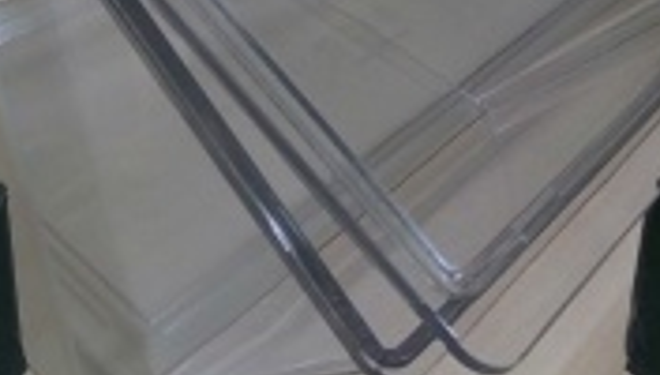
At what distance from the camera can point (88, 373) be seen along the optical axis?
0.144m

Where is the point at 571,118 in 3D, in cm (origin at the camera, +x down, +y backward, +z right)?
(-2.0, -24.3, 6.9)

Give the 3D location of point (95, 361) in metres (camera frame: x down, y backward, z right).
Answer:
(0.031, -0.144, -0.042)

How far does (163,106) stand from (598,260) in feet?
0.382

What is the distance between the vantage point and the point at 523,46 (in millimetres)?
260

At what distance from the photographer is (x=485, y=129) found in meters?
0.231

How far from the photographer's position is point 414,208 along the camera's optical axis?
20.7 centimetres

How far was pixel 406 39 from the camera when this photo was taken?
25.2cm

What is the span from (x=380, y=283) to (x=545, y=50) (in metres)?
0.109

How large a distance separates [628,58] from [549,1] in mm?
32

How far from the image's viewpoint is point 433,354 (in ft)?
0.588

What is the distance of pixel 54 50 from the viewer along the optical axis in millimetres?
219

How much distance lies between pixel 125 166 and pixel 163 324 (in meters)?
0.046

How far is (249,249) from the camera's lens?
18.8 cm

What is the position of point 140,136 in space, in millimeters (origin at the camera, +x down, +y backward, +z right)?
(-13, -204, -49)

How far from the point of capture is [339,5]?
256 millimetres
